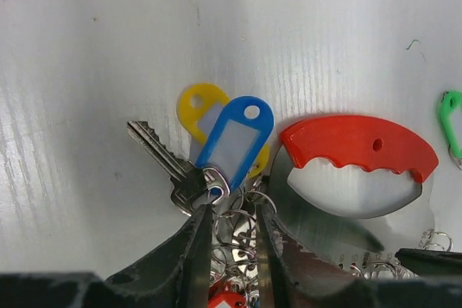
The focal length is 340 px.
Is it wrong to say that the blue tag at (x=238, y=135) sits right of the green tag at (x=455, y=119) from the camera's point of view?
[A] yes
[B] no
A
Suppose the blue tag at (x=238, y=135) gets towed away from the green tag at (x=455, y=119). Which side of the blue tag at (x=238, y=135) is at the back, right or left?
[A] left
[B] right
B
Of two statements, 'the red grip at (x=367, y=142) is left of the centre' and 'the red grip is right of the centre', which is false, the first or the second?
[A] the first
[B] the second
A
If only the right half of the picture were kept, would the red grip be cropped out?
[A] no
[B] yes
A
